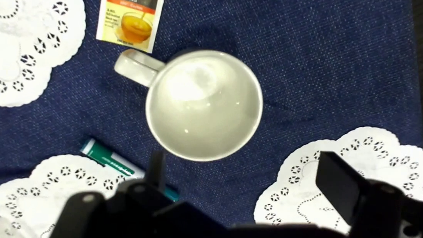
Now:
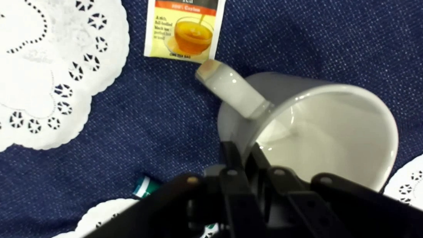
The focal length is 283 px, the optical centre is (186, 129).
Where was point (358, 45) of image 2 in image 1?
[262, 53]
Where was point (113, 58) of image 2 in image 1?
[71, 39]
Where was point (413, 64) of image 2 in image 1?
[304, 73]
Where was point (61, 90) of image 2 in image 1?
[26, 59]
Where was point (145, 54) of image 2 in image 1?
[97, 38]
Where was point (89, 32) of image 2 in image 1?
[53, 15]
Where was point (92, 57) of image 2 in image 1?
[54, 36]
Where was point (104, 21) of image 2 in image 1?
[66, 9]
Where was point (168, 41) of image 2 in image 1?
[116, 29]
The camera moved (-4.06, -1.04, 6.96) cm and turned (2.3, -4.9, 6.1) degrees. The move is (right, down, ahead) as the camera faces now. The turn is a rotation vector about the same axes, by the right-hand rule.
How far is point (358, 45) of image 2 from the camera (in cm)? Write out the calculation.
Same point in image 1: (262, 53)
Lens distortion: small
Corrected for the turn = (262, 53) rotated by (-2.3, 4.9, -6.1) degrees = (279, 54)
Parallax in x = 279 - 358 = -79 px
Pixels from centre = 279 - 186 = 93 px
Depth = (focal length × move right - pixels from centre × move ahead) / parallax = (283 × (-4.06) - 93 × 6.96) / (-79) = (-1148.98 - 647.28) / (-79) = -1796.26 / (-79) = 22.7 cm
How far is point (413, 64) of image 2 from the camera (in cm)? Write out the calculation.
Same point in image 1: (304, 73)
Lens distortion: small
Corrected for the turn = (304, 73) rotated by (-2.3, 4.9, -6.1) degrees = (326, 69)
Parallax in x = 326 - 413 = -87 px
Pixels from centre = 326 - 186 = 140 px
Depth = (focal length × move right - pixels from centre × move ahead) / parallax = (283 × (-4.06) - 140 × 6.96) / (-87) = (-1148.98 - 974.4) / (-87) = -2123.38 / (-87) = 24.4 cm
